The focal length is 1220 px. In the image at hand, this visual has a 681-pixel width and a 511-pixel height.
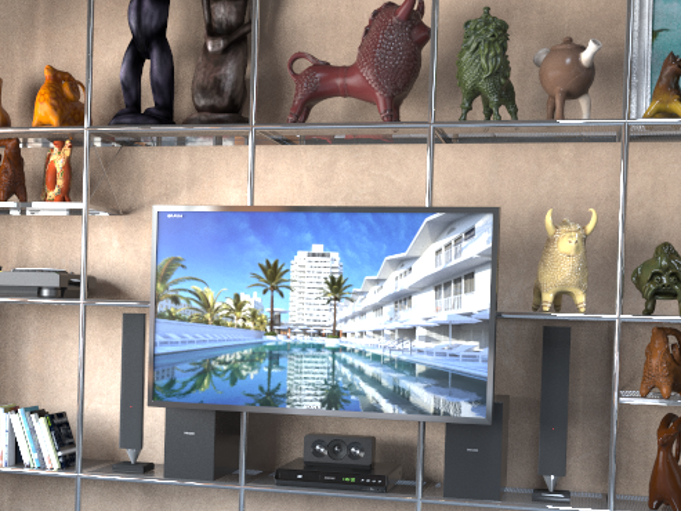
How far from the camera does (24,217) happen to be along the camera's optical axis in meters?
4.44

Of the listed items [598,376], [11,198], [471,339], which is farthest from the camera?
[11,198]

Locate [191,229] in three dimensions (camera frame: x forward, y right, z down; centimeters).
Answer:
(381, -47, -8)

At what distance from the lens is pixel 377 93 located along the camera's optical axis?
3853 millimetres

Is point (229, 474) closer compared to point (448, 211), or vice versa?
point (448, 211)

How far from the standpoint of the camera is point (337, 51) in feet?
13.9

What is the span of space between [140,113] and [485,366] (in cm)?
142

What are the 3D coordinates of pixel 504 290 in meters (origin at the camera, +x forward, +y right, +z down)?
(4.10, 0.54, 0.12)

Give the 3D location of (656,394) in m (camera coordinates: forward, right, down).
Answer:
(3.87, 0.97, 0.43)

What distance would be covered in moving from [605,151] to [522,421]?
0.91 metres

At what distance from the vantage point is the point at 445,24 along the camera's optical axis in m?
4.18

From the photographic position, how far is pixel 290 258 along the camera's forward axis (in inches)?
147

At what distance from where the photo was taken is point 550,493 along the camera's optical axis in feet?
12.3

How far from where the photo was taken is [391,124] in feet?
12.5

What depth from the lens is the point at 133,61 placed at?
4.14 m

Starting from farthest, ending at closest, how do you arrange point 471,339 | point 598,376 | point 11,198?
point 11,198
point 598,376
point 471,339

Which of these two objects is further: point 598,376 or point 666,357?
point 598,376

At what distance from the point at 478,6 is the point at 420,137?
465mm

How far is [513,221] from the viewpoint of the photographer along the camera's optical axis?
162 inches

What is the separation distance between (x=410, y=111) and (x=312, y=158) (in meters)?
0.37

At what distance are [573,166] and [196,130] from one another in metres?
1.23

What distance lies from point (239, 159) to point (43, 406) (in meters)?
1.15

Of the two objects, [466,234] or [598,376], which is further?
[598,376]
